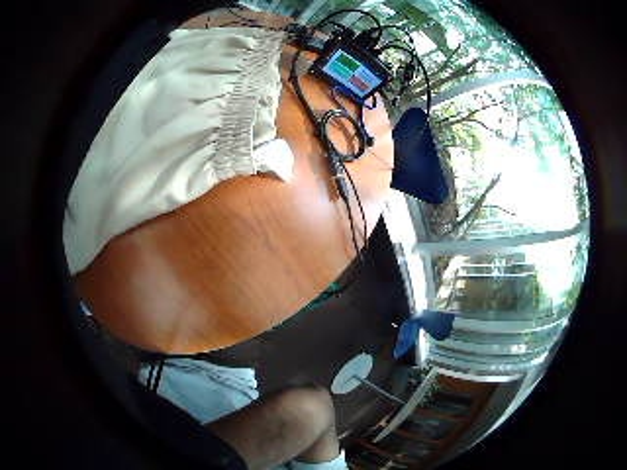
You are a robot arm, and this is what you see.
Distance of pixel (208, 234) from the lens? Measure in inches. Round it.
around 5 inches
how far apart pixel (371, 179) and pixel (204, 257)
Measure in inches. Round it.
around 11 inches
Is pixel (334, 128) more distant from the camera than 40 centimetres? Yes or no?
no
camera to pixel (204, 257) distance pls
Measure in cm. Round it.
around 13 centimetres
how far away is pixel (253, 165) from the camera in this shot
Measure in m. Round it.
around 0.12 metres
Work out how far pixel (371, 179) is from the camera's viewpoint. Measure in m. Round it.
around 0.27 metres
